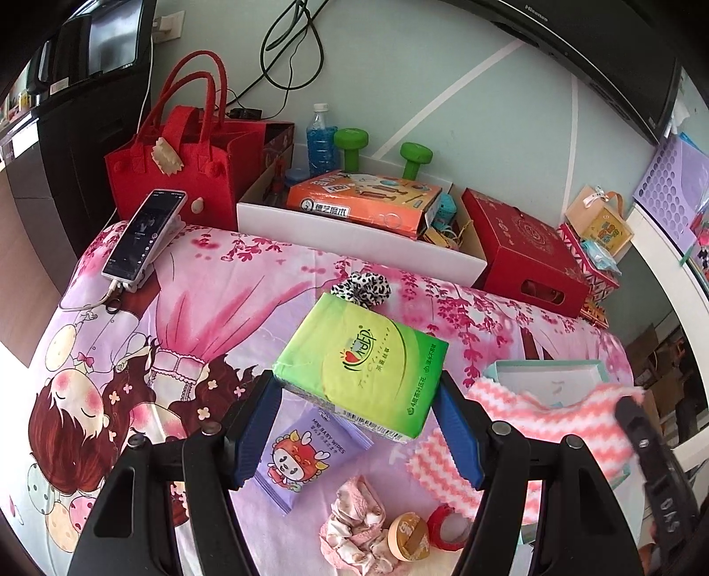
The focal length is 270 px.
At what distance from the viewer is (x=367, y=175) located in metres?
0.528

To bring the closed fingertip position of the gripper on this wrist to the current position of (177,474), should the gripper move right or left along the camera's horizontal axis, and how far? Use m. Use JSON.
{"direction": "left", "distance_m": 0.055}

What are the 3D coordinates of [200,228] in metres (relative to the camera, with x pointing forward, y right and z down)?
(0.381, -0.247, -0.125)

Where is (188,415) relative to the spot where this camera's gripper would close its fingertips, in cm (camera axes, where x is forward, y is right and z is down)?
(8.2, -15.8, 7.2)

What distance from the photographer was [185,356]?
0.248 metres

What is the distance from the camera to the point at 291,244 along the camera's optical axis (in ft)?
1.304

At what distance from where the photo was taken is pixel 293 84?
17.86 inches

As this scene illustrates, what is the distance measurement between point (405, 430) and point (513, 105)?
713 millimetres

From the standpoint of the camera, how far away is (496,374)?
0.949 ft

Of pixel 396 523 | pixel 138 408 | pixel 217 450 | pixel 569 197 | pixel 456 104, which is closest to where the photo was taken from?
pixel 217 450

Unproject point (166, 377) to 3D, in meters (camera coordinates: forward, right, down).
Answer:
(0.228, -0.193, 0.075)

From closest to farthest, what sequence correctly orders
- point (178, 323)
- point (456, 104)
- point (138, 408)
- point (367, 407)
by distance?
point (367, 407) < point (138, 408) < point (178, 323) < point (456, 104)

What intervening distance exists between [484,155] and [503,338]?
0.470 meters

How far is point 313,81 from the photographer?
452mm

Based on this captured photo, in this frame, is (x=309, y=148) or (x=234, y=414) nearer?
(x=234, y=414)

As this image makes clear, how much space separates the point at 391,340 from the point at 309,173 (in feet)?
1.980

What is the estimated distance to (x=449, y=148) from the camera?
551 mm

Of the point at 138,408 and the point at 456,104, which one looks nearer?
the point at 138,408

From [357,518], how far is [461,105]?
736mm

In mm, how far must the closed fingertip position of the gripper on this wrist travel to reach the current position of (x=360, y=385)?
30

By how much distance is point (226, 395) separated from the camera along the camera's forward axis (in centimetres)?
23.7

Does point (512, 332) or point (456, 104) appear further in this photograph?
point (456, 104)

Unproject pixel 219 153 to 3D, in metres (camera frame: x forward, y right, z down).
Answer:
(0.315, -0.194, -0.220)

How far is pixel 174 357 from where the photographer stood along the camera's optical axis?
0.799 feet

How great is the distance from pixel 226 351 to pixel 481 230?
1.735ft

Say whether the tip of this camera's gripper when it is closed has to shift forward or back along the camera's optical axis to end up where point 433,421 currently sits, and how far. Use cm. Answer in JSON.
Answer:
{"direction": "forward", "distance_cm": 13.9}

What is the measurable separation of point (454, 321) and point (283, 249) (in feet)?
0.869
